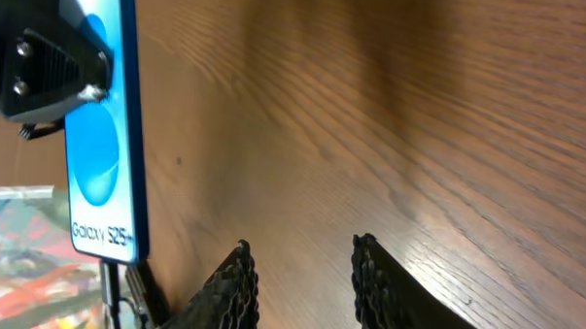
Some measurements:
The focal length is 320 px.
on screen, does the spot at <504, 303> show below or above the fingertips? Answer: below
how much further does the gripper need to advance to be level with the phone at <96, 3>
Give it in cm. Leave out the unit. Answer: 10.0
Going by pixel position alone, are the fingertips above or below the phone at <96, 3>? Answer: below
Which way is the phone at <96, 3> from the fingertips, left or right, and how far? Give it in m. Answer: 0.099 left
